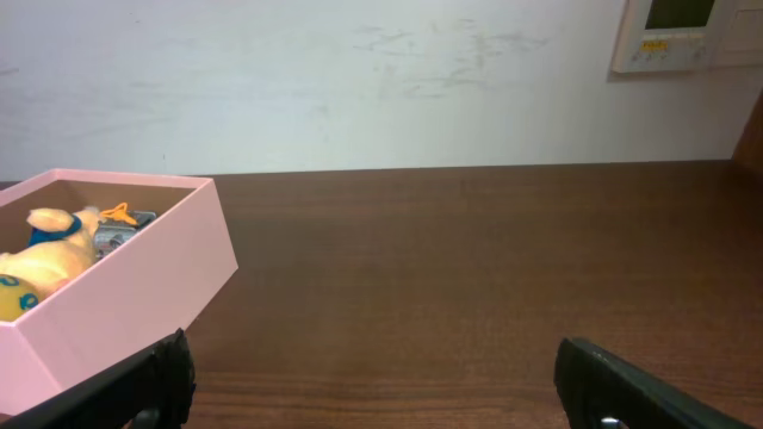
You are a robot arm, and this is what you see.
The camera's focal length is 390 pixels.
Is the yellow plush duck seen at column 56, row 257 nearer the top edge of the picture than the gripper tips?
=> Yes.
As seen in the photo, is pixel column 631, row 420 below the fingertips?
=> Yes.
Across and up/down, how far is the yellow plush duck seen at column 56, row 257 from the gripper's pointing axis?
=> Left: 27.9 centimeters, then down: 10.1 centimeters.
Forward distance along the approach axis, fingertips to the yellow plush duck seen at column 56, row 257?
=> Approx. 21.1 centimeters.
